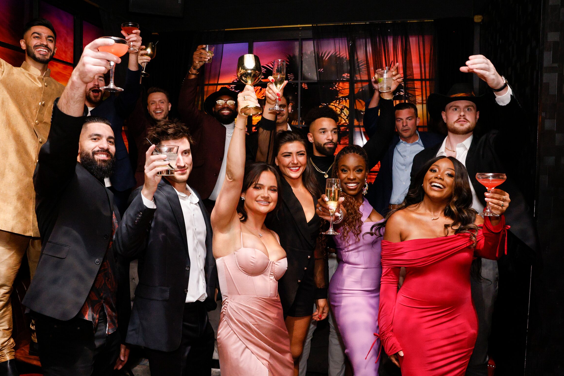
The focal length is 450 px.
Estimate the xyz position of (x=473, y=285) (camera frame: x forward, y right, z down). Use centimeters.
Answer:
(296, 123, 63)

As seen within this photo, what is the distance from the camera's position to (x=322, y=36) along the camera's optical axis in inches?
209

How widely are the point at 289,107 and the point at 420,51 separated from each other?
193cm

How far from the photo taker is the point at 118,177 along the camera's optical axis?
3.50 metres

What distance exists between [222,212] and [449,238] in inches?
47.5

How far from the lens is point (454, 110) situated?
11.2ft

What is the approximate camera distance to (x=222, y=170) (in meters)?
4.08

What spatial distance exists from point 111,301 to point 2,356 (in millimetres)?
1018

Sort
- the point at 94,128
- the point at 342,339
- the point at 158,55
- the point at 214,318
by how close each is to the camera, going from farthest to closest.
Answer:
the point at 158,55 > the point at 214,318 > the point at 342,339 > the point at 94,128

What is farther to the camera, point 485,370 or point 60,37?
point 60,37

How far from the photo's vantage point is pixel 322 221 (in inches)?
109

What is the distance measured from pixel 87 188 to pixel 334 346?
1.99 m

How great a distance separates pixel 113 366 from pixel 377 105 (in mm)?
2833

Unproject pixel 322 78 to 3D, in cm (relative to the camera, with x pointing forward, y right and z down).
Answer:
(539, 48, -131)

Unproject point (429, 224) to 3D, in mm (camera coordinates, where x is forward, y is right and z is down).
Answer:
(2541, 817, 202)

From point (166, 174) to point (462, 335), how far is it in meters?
1.78

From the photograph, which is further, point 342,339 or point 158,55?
point 158,55

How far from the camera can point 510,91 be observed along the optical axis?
267 centimetres

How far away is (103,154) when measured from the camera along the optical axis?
89.9 inches

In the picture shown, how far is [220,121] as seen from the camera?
4239mm

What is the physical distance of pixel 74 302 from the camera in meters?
2.04

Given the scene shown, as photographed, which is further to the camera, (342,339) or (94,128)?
(342,339)

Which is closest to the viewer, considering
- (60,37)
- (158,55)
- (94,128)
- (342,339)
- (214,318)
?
(94,128)
